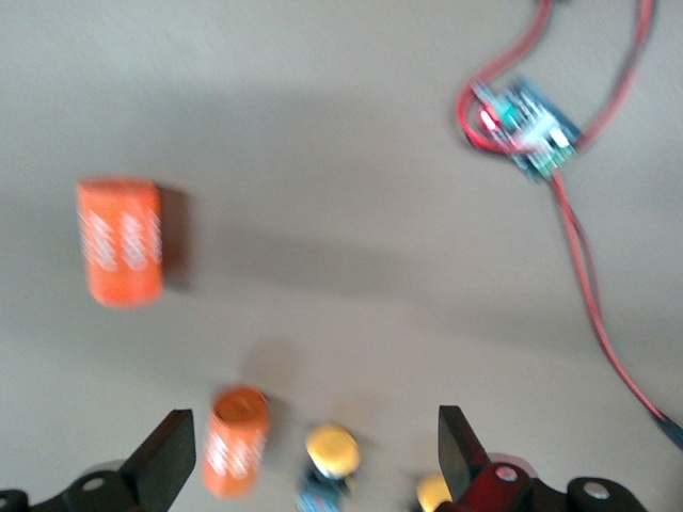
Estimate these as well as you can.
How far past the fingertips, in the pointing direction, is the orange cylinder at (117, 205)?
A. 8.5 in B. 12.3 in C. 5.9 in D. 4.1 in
D

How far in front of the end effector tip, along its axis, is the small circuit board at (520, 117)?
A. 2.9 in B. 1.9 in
A

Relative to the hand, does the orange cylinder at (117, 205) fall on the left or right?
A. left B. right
A

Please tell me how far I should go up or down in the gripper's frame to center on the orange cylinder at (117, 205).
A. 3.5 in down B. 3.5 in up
B

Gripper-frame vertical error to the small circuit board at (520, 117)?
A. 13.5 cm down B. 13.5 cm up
B

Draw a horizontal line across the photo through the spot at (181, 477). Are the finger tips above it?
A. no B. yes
B

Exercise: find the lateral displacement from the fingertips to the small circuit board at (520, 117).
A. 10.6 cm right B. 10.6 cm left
A

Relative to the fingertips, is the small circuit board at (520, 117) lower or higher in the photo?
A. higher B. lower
A

